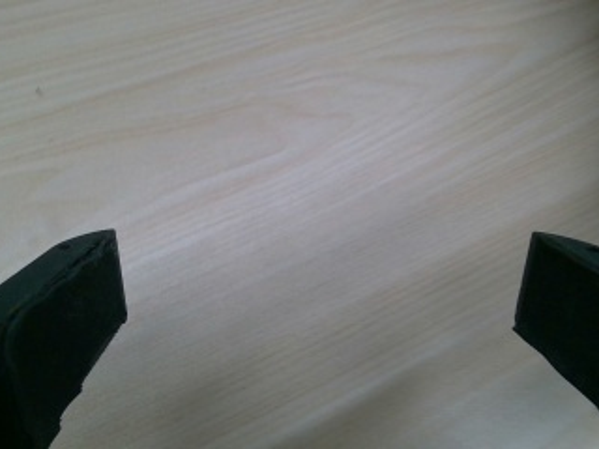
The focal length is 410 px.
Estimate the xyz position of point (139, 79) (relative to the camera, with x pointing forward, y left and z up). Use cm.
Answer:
(17.6, 7.1, 6.4)

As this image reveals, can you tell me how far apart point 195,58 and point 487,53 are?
0.137 metres

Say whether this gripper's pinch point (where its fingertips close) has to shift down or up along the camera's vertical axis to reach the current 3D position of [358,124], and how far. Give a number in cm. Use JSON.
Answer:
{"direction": "up", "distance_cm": 4.9}

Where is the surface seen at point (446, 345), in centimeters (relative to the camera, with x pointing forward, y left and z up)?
(12.9, -4.6, -3.8)

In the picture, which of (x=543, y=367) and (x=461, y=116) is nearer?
(x=543, y=367)

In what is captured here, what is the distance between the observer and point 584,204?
0.157 meters

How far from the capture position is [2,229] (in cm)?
13.8

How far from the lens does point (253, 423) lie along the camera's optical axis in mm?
114

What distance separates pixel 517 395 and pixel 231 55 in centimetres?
17.3

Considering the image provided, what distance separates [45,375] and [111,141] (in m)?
0.119

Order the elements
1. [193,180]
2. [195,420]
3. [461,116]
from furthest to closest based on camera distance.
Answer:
[461,116], [193,180], [195,420]

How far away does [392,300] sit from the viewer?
0.442ft

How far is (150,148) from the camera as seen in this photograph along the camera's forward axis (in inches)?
6.24

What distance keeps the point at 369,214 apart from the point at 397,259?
19mm

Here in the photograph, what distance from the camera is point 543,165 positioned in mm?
165

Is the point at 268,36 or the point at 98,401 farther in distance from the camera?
the point at 268,36

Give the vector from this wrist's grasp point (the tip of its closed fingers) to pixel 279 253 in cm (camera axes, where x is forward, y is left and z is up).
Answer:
(2.6, 1.2, -0.2)

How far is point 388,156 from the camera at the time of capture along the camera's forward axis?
163 mm

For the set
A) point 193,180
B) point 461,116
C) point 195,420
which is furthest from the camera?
point 461,116

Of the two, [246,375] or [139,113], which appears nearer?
[246,375]

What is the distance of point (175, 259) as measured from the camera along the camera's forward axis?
0.137 m

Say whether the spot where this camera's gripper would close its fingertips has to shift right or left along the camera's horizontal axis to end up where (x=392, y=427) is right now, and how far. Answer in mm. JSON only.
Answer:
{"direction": "right", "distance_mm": 22}

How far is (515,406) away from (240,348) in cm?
8.3

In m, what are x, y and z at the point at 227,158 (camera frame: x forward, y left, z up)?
(0.158, 0.028, 0.026)

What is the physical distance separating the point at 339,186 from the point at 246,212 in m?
0.037

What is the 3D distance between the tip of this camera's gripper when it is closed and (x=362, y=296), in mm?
31

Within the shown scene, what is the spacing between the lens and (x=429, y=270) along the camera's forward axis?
0.141m
